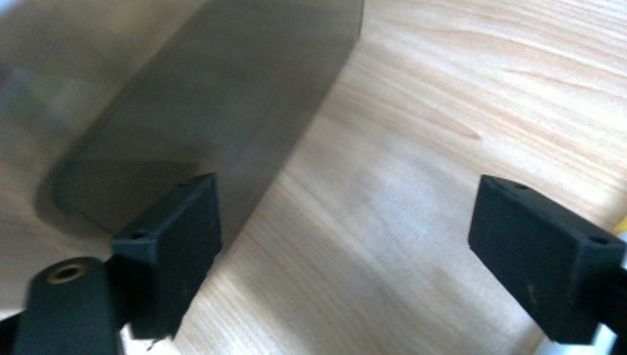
<question>Can you tell if point (383,271) is more than 30 cm away from the camera? Answer in JSON.</question>
<answer>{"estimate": false}</answer>
<question>Which sits closer to the camera, point (136,317) or point (592,209), in this frame? Answer in JSON.</question>
<answer>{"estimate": "point (136,317)"}</answer>
<question>distance camera point (410,230)
I need it in centimetres. Answer in JSON.</question>
<answer>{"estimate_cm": 13.8}</answer>
